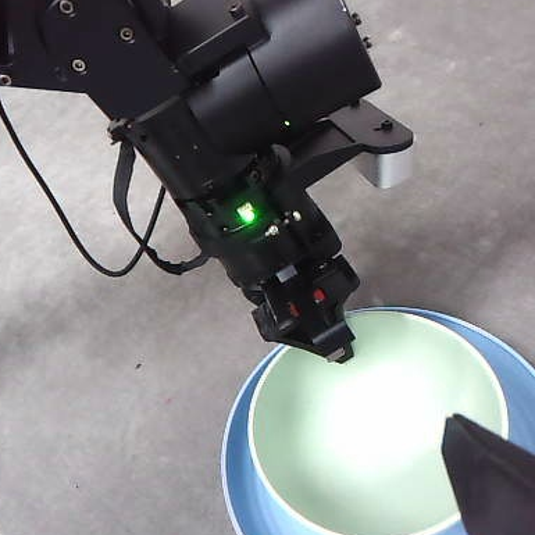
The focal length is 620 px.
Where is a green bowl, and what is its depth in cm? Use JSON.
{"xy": [345, 437], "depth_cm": 38.2}
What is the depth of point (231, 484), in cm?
38.6
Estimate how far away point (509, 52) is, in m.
0.579
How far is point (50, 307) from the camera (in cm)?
55.4
